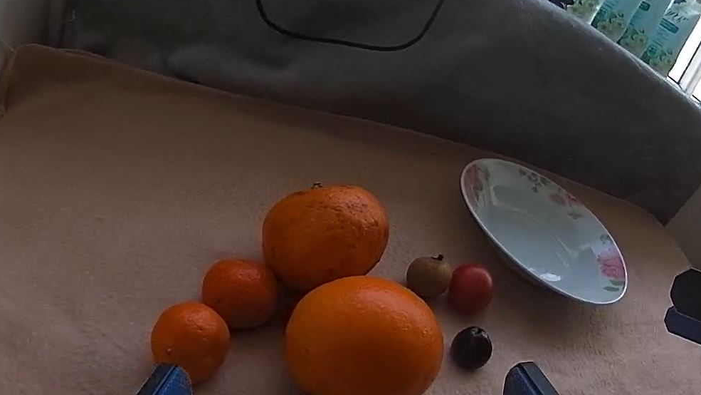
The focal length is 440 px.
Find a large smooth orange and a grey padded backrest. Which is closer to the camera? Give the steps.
Large smooth orange: at (362, 341), depth: about 17.6 cm
Grey padded backrest: at (504, 74), depth: about 37.3 cm
Comparison: 17.6 < 37.3
Closer to the camera: large smooth orange
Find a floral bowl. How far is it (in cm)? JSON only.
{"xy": [540, 228], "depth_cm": 39.4}
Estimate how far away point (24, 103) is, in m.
0.284
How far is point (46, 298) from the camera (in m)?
0.189
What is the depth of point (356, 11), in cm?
33.4
